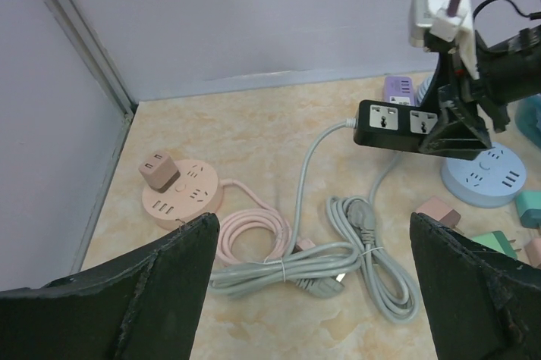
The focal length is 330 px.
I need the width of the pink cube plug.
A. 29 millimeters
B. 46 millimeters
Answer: B.
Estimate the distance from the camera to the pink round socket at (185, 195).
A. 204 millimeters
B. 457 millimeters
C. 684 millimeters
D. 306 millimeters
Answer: B.
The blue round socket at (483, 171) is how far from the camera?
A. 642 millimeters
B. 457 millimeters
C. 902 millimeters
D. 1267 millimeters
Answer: B.
